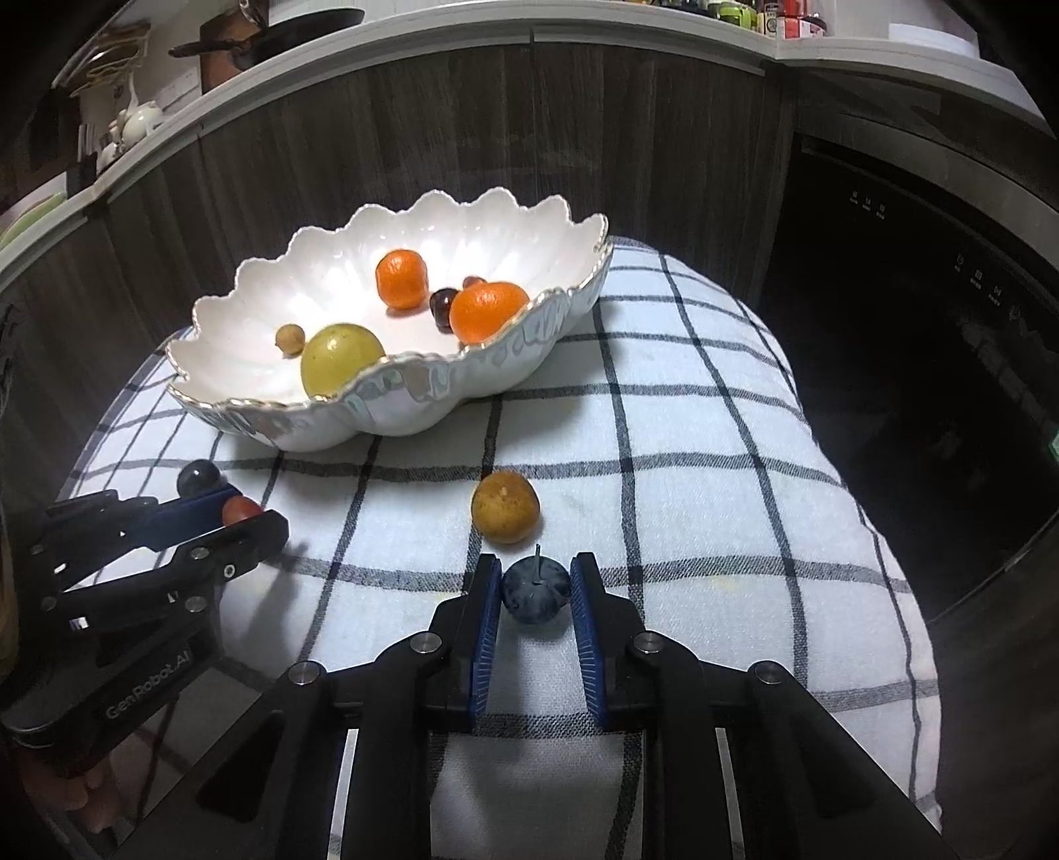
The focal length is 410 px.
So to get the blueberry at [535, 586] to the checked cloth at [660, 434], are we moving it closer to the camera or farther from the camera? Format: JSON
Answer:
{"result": "farther"}
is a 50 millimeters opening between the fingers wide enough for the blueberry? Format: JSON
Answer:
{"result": true}
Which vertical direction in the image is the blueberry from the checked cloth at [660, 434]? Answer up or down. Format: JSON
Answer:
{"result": "down"}
